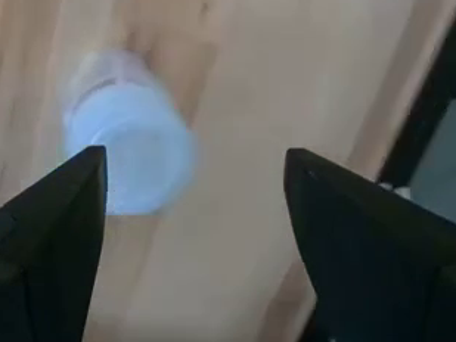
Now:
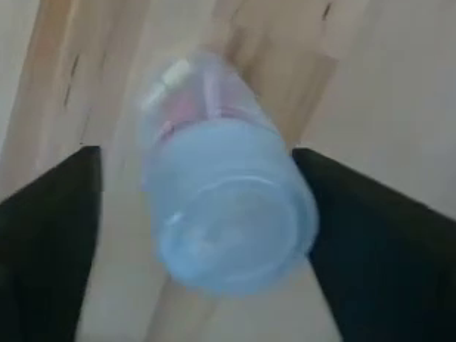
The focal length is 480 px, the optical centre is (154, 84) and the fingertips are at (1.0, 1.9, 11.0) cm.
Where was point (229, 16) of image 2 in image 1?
[125, 16]
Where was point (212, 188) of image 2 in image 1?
[114, 127]
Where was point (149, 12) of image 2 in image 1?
[60, 14]
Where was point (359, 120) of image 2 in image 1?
[241, 95]
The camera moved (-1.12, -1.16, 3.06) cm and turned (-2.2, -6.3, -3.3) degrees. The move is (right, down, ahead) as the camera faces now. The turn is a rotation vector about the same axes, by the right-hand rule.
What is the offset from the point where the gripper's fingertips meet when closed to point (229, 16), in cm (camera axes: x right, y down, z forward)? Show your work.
In image 1: (125, 16)
Lens distortion: small
Without the rotation = (125, 16) rotated by (2.2, 6.3, 3.3) degrees = (182, -3)
Shift in x = 182 − 229 = -47 px
Pixels from centre = 182 − 154 = 28 px
Depth = (focal length × move right − pixels from centre × move ahead) ÷ shift = (480 × (-1.12) − 28 × 3.06) ÷ (-47) = (-537.6 − 85.68) ÷ (-47) = -623.28 ÷ (-47) = 13.3 cm
Right of the camera = (x − centre x) × depth ÷ focal length = (229 − 154) × 13.3 ÷ 480 = 2.1 cm
Down from the camera = (y − centre y) × depth ÷ focal length = (16 − 84) × 13.3 ÷ 480 = -1.9 cm
Offset = (right, down, depth) − fingertips = (2.1, -1.9, 13.3) − (1.0, 1.9, 11.0) = (1.1, -3.8, 2.3) cm
If I closed now, would that point be between the fingertips? no
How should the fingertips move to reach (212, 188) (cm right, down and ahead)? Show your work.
In image 1: (114, 127)
Lens distortion: small
Without the rotation = (114, 127) rotated by (2.2, 6.3, 3.3) degrees = (165, 108)
Shift in y = 108 − 188 = -80 px
Pixels from centre = 108 − 84 = 24 px
Depth = (focal length × move down − pixels from centre × move ahead) ÷ shift = (480 × (-1.16) − 24 × 3.06) ÷ (-80) = (-556.8 − 73.44) ÷ (-80) = -630.24 ÷ (-80) = 7.9 cm
Right of the camera = (x − centre x) × depth ÷ focal length = (212 − 154) × 7.9 ÷ 480 = 1.0 cm
Down from the camera = (y − centre y) × depth ÷ focal length = (188 − 84) × 7.9 ÷ 480 = 1.7 cm
Offset = (right, down, depth) − fingertips = (1.0, 1.7, 7.9) − (1.0, 1.9, 11.0) = (0.0, -0.2, -3.1) cm
If I closed now, would that point be between the fingertips? maybe
